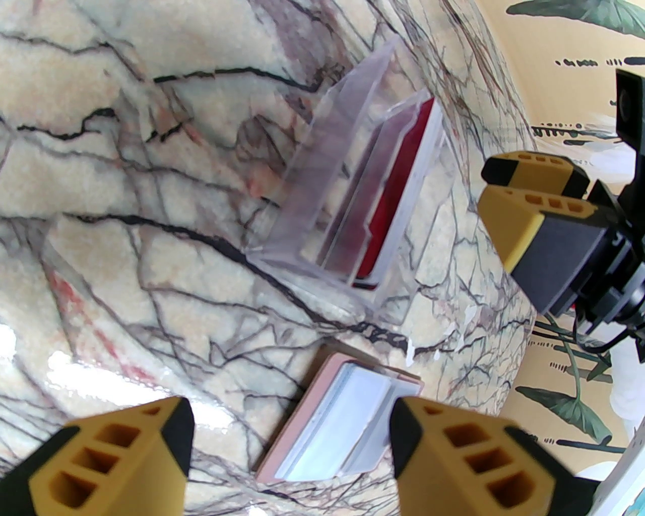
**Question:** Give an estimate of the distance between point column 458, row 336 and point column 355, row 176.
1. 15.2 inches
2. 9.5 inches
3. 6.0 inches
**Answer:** 2. 9.5 inches

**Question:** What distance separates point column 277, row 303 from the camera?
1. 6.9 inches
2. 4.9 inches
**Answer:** 1. 6.9 inches

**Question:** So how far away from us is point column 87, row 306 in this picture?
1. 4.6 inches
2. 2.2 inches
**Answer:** 1. 4.6 inches

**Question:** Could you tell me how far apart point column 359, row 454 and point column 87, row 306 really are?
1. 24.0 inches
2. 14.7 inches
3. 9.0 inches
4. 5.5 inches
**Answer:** 3. 9.0 inches

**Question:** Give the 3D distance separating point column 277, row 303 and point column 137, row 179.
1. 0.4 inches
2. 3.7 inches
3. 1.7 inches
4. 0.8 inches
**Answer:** 2. 3.7 inches

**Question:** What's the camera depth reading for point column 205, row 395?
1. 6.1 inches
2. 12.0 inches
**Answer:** 1. 6.1 inches

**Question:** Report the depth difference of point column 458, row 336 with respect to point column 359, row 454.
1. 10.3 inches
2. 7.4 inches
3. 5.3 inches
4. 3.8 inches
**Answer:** 4. 3.8 inches

